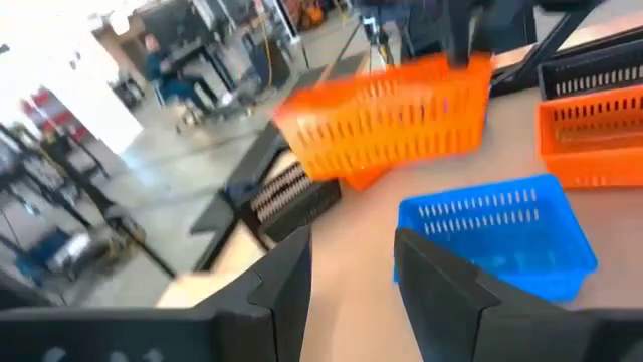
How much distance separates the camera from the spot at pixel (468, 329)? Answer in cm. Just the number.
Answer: 6.2
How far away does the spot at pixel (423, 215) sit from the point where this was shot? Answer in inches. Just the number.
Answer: 14.7
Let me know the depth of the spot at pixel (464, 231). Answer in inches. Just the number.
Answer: 14.6
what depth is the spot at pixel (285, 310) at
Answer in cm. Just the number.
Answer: 6.6
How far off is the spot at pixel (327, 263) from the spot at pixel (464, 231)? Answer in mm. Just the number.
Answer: 177
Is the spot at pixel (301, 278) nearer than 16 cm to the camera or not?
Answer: yes
